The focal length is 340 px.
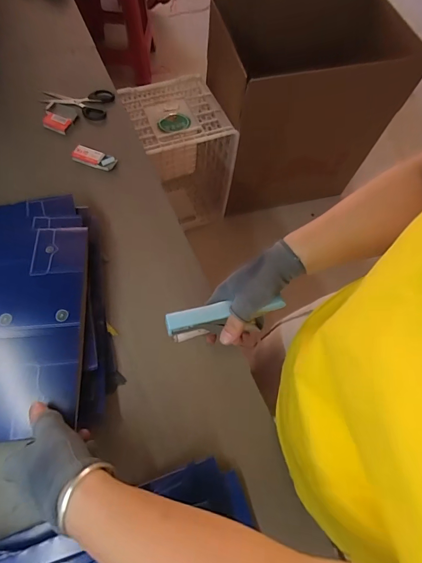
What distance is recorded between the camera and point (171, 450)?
45.9cm

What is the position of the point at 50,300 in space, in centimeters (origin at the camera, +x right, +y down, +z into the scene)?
(-21.3, 2.4, 44.4)

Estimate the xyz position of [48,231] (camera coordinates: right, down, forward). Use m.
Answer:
(-0.242, -0.075, 0.492)

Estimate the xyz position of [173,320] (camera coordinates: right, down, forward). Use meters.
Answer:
(-0.045, 0.047, 0.408)

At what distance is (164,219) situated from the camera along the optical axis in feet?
1.945

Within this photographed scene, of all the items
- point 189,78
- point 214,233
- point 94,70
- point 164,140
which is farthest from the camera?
point 214,233

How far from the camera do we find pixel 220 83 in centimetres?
144.7

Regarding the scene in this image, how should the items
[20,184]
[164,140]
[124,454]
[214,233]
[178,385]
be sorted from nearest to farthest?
[124,454] → [178,385] → [20,184] → [164,140] → [214,233]

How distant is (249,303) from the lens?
15.73 inches

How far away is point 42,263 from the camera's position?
0.462m

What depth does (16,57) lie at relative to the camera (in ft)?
2.416

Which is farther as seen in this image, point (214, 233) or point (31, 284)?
point (214, 233)

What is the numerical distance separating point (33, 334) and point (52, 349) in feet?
0.106

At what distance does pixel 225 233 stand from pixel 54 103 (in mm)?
886

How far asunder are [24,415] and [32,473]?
0.364ft

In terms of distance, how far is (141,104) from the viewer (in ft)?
3.395

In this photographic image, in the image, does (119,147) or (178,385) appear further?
(119,147)

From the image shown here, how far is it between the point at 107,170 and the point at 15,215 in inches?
7.28

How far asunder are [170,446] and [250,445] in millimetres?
108

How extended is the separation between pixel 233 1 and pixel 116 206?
90.7cm

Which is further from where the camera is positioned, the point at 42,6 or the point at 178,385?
the point at 42,6

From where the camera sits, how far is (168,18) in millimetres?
1812

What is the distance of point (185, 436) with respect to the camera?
0.469 m
